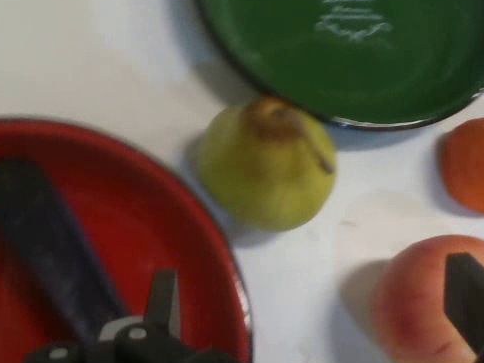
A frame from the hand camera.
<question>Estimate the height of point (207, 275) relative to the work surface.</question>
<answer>approx. 2.1 centimeters</answer>
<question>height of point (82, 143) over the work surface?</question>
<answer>approx. 3.4 centimeters</answer>
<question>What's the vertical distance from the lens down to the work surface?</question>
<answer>approx. 35.4 centimeters</answer>
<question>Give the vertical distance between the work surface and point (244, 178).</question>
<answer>approx. 5.9 centimeters</answer>
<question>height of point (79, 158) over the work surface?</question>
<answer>approx. 2.4 centimeters</answer>
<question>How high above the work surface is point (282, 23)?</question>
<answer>approx. 0.0 centimeters</answer>
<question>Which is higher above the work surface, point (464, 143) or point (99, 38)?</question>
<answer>point (464, 143)</answer>
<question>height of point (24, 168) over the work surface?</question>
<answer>approx. 3.6 centimeters</answer>
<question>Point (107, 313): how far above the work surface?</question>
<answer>approx. 3.7 centimeters</answer>
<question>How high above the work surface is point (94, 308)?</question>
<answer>approx. 3.7 centimeters</answer>
